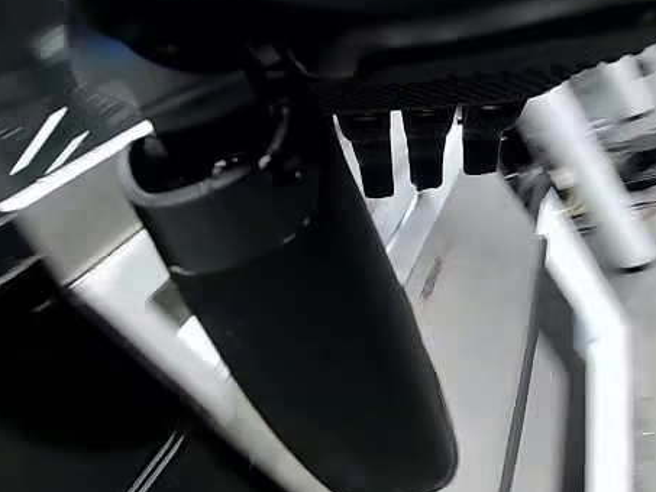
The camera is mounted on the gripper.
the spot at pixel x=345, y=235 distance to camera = 3 inches
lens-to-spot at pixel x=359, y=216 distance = 3 inches
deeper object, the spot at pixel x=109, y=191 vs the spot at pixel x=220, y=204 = The spot at pixel x=109, y=191
